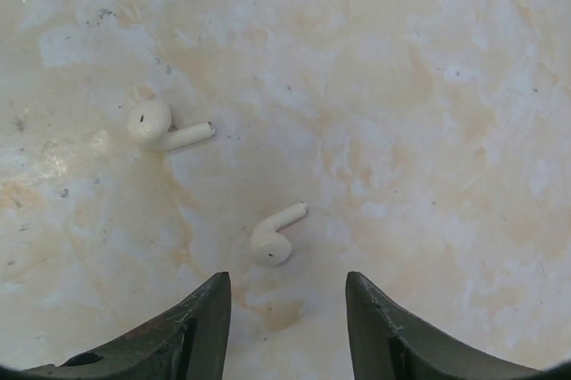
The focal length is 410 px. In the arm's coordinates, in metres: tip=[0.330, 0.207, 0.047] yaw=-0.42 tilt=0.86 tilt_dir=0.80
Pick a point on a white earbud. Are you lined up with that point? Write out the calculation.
White earbud: at (270, 245)
Where the gripper would land if lowered straight down: (262, 268)
Offset right in the picture ~ 0.003 m
Offset up in the picture ~ 0.010 m
Picture right, in the arm's axes = (cos(yaw), sin(yaw)) = (cos(-0.42), sin(-0.42)) = (0.913, -0.408)
Picture up, in the arm's axes = (-sin(yaw), cos(yaw)) = (0.408, 0.913)
Move = offset right * picture right + offset up * picture up = 0.003 * (0.913, -0.408) + 0.010 * (0.408, 0.913) = (0.007, 0.008) m
Goal = tip + move = (0.330, 0.207) + (0.007, 0.008) = (0.337, 0.215) m
Distance to move = sqrt(0.007**2 + 0.008**2) = 0.011 m
Lined up (within 0.02 m)? 0.011 < 0.02, so yes
